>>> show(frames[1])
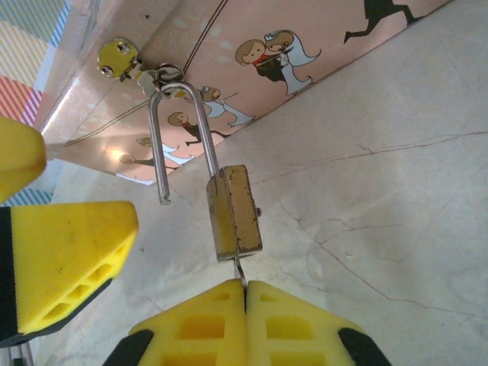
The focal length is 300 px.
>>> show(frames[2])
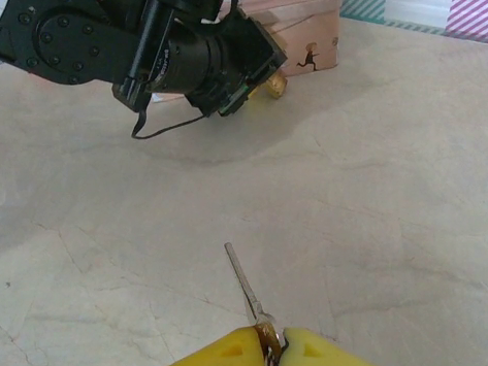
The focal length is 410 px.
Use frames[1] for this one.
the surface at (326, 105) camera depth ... 13.4 centimetres
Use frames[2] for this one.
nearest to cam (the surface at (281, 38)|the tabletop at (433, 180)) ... The tabletop at (433, 180)
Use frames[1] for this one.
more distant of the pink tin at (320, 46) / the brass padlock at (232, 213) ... The pink tin
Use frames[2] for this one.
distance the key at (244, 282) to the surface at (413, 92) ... 28.8 centimetres
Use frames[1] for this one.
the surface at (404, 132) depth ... 10.5 centimetres
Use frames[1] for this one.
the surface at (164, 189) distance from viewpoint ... 11.4 centimetres
